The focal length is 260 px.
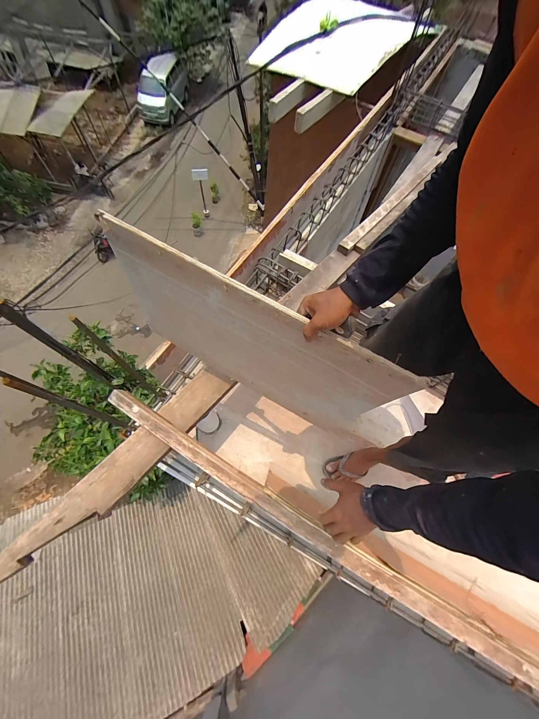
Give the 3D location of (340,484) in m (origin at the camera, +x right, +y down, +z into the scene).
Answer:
(0.150, 0.264, 0.558)

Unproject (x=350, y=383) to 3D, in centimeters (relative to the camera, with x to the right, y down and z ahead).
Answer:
(17.2, 5.1, 56.0)

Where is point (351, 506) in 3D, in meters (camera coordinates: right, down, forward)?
(0.158, 0.286, 0.513)

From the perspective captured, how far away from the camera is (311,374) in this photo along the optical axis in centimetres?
59.8

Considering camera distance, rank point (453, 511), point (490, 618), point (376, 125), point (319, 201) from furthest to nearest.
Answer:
point (376, 125) > point (319, 201) > point (490, 618) > point (453, 511)

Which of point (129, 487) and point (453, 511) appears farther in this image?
point (129, 487)

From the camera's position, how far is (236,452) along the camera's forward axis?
1066 millimetres

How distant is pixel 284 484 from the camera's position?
83.1 centimetres

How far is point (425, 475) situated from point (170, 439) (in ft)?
2.237

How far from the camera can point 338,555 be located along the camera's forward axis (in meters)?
0.616

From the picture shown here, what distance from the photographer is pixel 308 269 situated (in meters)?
1.241

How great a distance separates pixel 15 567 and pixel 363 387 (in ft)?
2.828

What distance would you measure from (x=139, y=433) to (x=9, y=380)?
1.130 feet

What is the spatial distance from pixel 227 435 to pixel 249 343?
62.4 centimetres

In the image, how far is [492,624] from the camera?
0.583 m

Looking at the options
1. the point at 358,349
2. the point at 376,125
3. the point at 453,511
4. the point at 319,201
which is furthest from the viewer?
the point at 376,125

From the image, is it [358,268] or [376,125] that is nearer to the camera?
[358,268]

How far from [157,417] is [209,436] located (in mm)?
414

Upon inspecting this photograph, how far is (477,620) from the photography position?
58.3cm

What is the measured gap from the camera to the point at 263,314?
0.505 m

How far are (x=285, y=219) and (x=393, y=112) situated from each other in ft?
4.703

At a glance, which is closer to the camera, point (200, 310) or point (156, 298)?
point (200, 310)

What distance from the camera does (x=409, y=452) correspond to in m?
0.747
